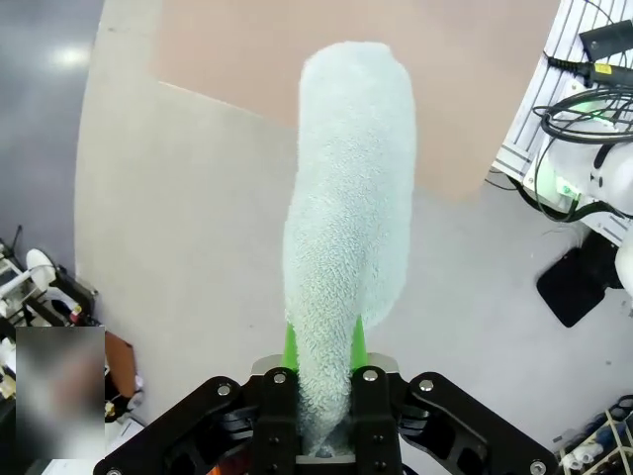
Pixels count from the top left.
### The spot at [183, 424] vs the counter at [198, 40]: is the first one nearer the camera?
yes

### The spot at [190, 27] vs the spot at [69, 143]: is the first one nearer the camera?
yes

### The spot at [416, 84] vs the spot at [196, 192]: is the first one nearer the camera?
yes

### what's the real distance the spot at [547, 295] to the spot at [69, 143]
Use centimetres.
I get 263.6 cm.

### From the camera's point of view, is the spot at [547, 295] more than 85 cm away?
yes

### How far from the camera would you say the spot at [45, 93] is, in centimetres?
Roughly 158.0 cm from the viewpoint.

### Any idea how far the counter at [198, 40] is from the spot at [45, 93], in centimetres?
~186.8 cm

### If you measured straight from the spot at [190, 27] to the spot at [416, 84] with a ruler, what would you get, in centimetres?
About 37.2 cm.

